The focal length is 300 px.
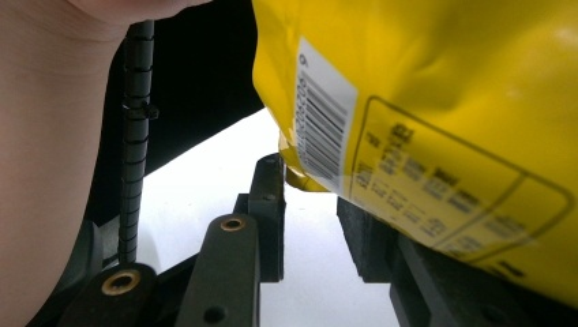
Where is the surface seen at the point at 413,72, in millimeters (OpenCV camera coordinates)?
(18, -13, 42)

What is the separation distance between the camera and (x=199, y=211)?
31.0cm

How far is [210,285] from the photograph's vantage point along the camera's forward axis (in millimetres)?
56

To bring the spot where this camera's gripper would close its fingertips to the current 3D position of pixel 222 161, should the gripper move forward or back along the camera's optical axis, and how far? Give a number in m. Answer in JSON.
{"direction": "forward", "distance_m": 0.242}

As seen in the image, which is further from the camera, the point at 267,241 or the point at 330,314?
the point at 330,314

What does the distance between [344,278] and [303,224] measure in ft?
0.201

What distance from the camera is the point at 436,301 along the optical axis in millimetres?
54

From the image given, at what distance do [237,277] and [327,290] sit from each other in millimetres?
179

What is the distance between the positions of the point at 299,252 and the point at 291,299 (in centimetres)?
3.8

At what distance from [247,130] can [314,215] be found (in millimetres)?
167

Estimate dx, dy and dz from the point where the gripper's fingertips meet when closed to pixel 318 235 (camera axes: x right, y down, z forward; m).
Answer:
(0.017, 0.052, 0.139)

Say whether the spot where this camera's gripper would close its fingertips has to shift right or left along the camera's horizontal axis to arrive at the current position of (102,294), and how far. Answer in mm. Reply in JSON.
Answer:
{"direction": "left", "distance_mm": 44}

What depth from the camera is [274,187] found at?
3.44 inches

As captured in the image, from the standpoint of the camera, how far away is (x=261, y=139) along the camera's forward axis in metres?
0.363

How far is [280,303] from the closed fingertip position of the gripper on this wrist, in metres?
0.146

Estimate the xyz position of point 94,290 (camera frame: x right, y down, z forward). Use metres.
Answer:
(-0.038, 0.025, 0.057)

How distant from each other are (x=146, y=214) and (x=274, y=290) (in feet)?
0.607

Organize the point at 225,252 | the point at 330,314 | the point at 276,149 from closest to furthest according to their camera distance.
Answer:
the point at 225,252, the point at 330,314, the point at 276,149

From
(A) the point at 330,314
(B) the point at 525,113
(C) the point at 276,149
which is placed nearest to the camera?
(B) the point at 525,113

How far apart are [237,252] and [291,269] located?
0.609ft

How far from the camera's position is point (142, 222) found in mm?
324

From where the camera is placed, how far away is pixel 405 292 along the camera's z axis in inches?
2.84

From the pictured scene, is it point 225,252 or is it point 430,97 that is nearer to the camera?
point 430,97

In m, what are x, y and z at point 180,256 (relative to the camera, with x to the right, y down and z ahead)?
(-0.101, 0.087, 0.278)

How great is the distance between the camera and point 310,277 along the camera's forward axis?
0.751ft

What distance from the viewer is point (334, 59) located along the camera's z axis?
50 mm
